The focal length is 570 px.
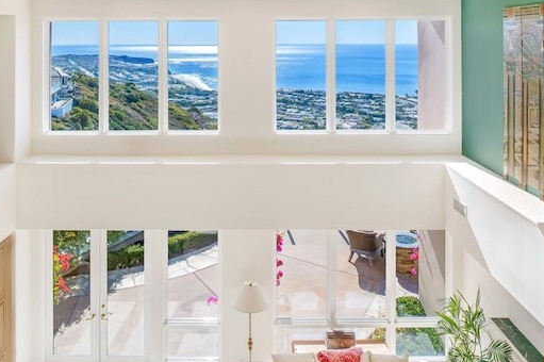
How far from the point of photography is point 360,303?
292 inches

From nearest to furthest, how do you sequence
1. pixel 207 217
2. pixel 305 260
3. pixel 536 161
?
pixel 536 161
pixel 207 217
pixel 305 260

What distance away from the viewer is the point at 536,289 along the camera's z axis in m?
4.06

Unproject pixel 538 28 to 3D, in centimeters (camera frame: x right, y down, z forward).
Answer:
(222, -127, 488)

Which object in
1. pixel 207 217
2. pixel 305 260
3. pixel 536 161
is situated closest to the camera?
pixel 536 161

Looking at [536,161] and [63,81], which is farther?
[63,81]

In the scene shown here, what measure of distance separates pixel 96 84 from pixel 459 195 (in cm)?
444

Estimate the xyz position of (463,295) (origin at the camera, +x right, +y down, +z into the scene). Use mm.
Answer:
(2387, 1429, 7200)

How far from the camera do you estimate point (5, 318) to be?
6.25 meters

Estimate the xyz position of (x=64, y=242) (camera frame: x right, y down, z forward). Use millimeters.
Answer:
(-2668, 787, 7197)

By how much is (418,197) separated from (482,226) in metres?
1.17

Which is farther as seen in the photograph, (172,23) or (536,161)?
(172,23)

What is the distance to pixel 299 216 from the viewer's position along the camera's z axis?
623 centimetres

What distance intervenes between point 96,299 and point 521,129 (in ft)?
17.6

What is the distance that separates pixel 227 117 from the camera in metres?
6.91

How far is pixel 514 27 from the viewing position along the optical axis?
5339mm

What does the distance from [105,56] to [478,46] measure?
14.2 feet

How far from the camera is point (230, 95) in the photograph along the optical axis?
6885 mm

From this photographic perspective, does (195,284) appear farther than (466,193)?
Yes

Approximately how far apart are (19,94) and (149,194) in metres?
1.92

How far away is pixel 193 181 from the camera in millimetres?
6152

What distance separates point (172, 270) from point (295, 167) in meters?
2.30

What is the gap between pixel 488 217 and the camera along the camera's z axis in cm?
502
